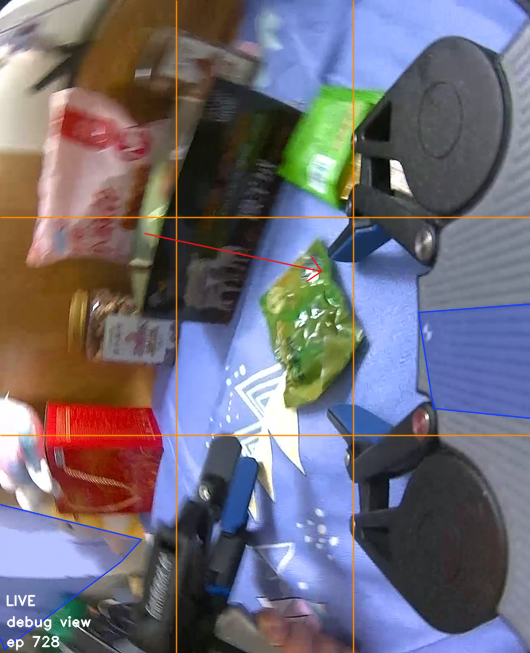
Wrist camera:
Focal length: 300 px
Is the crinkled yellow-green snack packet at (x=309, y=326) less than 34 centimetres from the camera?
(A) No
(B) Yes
(B) Yes
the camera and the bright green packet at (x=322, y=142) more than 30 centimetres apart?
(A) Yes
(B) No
(B) No
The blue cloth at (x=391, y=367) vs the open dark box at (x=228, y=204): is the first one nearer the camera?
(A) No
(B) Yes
(B) Yes
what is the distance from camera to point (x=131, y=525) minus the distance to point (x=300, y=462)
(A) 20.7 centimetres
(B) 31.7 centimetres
(B) 31.7 centimetres
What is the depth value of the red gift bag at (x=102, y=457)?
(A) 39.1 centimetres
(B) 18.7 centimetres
(A) 39.1 centimetres
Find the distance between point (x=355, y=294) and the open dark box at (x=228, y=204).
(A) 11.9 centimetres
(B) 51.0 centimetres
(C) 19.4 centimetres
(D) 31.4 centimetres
(A) 11.9 centimetres
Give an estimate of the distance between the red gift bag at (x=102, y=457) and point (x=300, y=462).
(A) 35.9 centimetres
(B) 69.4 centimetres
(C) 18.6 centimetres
(A) 35.9 centimetres
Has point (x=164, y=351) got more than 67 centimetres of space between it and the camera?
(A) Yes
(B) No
(B) No
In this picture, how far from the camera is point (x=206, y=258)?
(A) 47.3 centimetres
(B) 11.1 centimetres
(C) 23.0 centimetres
(C) 23.0 centimetres
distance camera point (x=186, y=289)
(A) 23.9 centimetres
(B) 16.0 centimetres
(A) 23.9 centimetres
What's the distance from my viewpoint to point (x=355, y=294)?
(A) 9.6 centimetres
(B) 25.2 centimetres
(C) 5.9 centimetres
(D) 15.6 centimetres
(D) 15.6 centimetres
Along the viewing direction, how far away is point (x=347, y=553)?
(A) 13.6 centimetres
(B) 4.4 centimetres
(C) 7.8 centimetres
(A) 13.6 centimetres
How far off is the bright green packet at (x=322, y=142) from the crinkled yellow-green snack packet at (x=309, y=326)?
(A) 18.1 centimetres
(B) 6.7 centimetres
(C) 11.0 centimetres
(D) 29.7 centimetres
(C) 11.0 centimetres
